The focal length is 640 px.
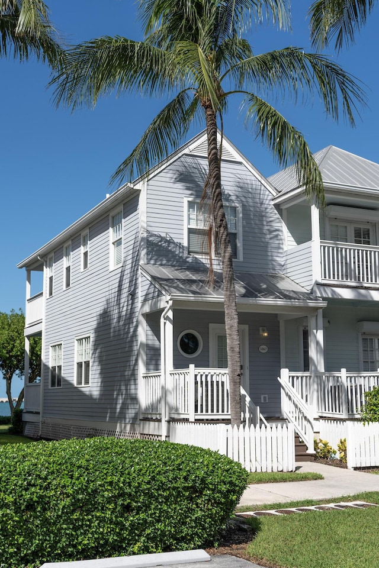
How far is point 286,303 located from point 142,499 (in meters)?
9.67

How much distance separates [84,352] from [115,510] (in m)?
14.4

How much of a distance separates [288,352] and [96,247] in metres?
6.68

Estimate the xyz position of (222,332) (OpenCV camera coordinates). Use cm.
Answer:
(88, 128, 1673)

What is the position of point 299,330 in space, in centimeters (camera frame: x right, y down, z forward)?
(304, 128, 1756)

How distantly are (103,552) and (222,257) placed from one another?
748 centimetres

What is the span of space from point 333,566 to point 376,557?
1.78 feet

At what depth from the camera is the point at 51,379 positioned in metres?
23.5

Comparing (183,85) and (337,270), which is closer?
(183,85)

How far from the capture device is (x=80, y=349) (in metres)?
20.6

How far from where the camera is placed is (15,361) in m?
41.4

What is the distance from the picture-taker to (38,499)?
18.9 ft

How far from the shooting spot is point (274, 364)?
682 inches

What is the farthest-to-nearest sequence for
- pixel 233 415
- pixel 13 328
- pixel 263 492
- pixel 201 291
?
pixel 13 328
pixel 201 291
pixel 233 415
pixel 263 492

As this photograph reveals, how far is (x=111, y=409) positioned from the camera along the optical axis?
17594 millimetres

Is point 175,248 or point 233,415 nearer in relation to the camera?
point 233,415

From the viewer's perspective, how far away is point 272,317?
17.5 meters

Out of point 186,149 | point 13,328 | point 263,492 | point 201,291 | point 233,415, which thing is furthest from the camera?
point 13,328

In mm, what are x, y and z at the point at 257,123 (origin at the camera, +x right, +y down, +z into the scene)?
(1393, -3275, 13016)

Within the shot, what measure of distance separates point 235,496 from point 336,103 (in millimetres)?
8884

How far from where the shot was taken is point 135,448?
7.09m

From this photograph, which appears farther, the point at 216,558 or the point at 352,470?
the point at 352,470

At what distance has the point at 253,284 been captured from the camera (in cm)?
1645
